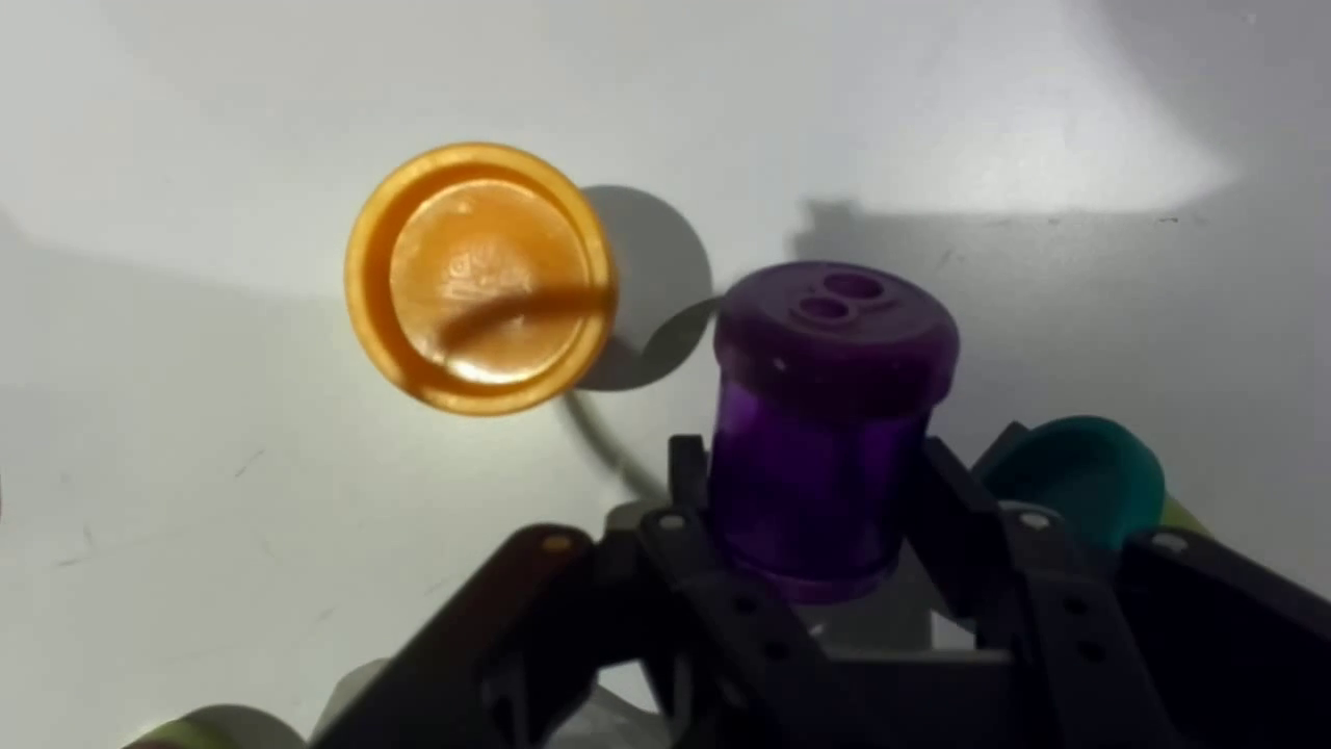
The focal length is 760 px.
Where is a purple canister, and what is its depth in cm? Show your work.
Pixel: (838, 341)
Endpoints: (718, 406), (915, 456)
Size in pixels = √((915 - 718)² + (456 - 406)²) = 203 px
Physical size ≈ 3.8 cm
Depth = focal length × physical size / size in pixels = 760 × 3.8 / 203 = 14.2 cm
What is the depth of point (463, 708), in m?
0.09
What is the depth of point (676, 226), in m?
0.19
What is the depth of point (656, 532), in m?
0.12
